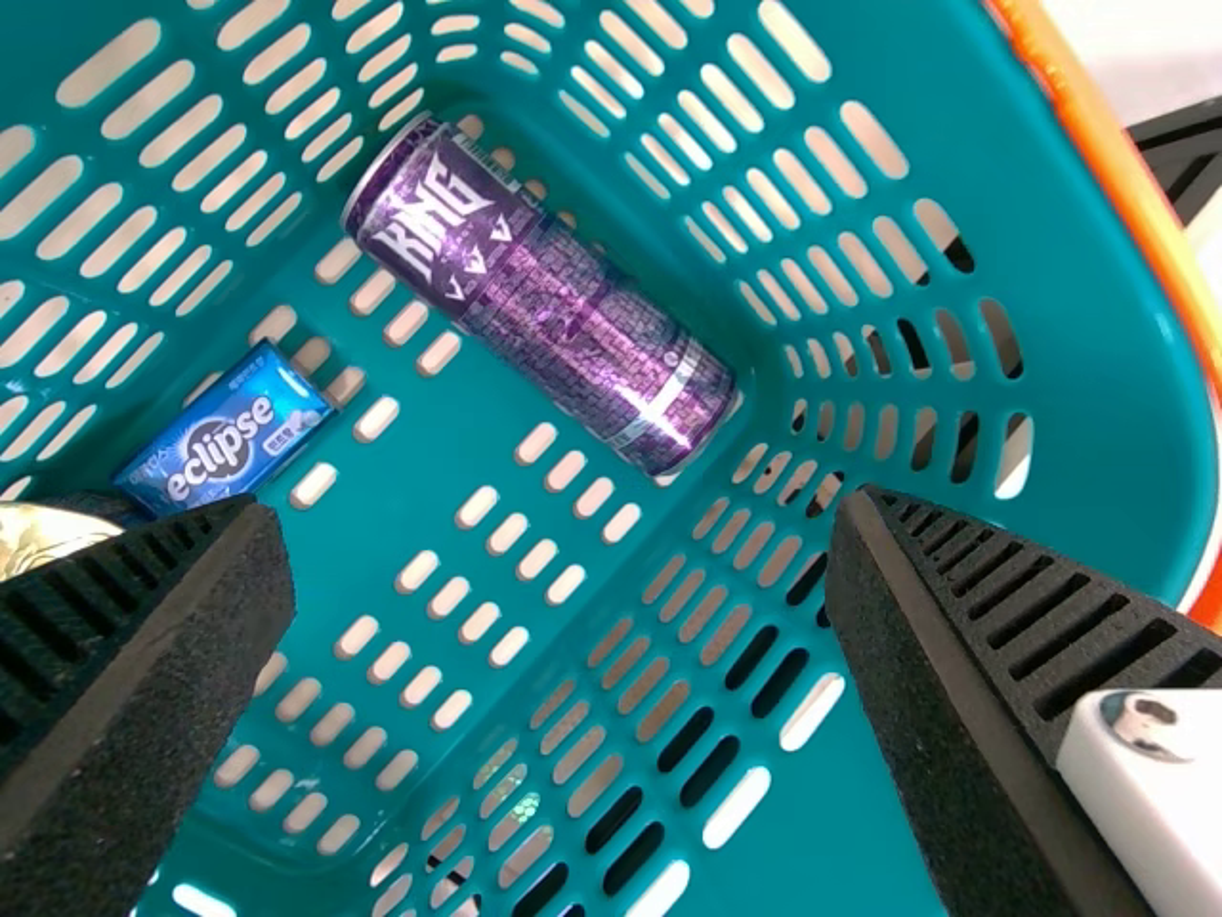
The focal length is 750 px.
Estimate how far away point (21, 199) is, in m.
0.161
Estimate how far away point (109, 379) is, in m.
0.247
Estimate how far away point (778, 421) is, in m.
0.327
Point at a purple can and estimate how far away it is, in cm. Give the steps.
Position in the image: (545, 302)
Opposite edges: (377, 159), (700, 448)
Size in the image = sqrt((700 - 377)**2 + (448 - 159)**2) = 433 px
Actual size ~ 15.2 cm
Distance = focal length * actual size / size in the image = 750 * 15.2 / 433 = 26.3 cm
